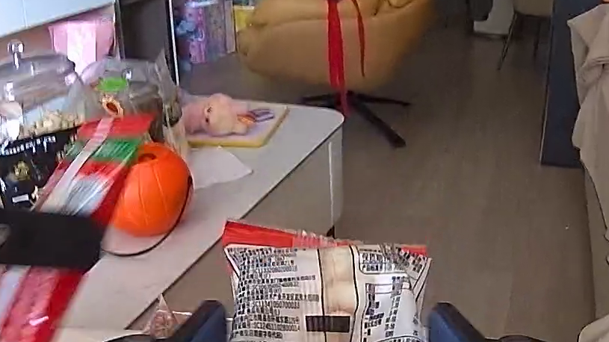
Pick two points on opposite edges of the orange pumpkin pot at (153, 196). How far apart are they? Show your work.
True span ≈ 14.0 cm
Edge pixels: (138, 235), (172, 150)
Span in pixels = sqrt((172 - 138)^2 + (235 - 150)^2) = 92 px
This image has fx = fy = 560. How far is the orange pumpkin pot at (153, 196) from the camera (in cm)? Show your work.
Depth = focal length * true span / span in pixels = 560 * 14.0 / 92 = 85.2 cm
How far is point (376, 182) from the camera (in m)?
1.905
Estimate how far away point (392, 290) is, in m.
0.146
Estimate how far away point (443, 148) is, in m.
2.151
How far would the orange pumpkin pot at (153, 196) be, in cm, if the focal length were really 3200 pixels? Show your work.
Depth = focal length * true span / span in pixels = 3200 * 14.0 / 92 = 487.0 cm
